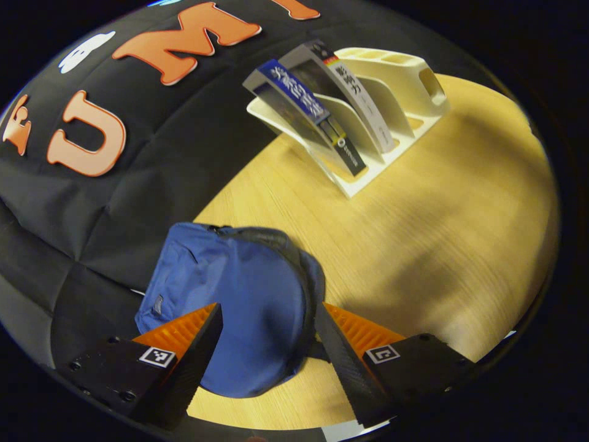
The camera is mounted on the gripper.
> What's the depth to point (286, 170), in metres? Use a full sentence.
Point (286, 170) is at a depth of 0.444 metres.
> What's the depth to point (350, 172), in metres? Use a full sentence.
Point (350, 172) is at a depth of 0.279 metres.
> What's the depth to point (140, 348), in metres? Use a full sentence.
Point (140, 348) is at a depth of 0.048 metres.
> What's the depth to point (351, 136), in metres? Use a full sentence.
Point (351, 136) is at a depth of 0.254 metres.
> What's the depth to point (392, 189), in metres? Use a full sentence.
Point (392, 189) is at a depth of 0.232 metres.
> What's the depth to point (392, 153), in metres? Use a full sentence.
Point (392, 153) is at a depth of 0.256 metres.
